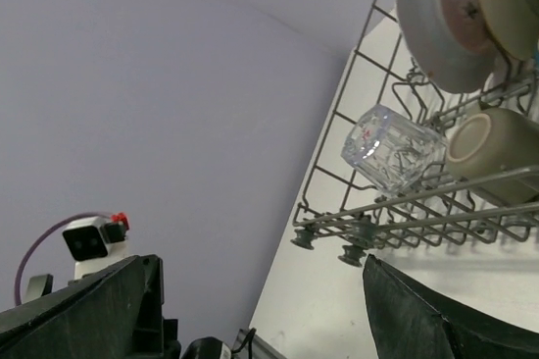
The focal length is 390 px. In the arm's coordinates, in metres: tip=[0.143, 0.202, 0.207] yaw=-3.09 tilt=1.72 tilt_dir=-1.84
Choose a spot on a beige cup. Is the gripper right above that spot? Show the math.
Beige cup: at (498, 139)
Going straight down, the gripper lands: right of the picture
Error right in the picture: about 0.079 m (measured in the arm's xy plane; from this camera angle, the point appears left of the landing spot)
Error up in the picture: about 0.135 m
Picture right, in the arm's axes = (cos(yaw), sin(yaw)) = (cos(-3.09), sin(-3.09)) = (-0.999, -0.052)
Picture up, in the arm's axes = (-sin(yaw), cos(yaw)) = (0.052, -0.999)
Move = error right * picture right + error up * picture up = 0.079 * (-0.999, -0.052) + 0.135 * (0.052, -0.999) = (-0.072, -0.139) m
Target = tip + move = (0.143, 0.202) + (-0.072, -0.139) = (0.071, 0.063) m
Distance to move = sqrt((-0.072)^2 + (-0.139)^2) = 0.157 m
Lined up (within 0.02 m)? 0.157 >= 0.02, so no
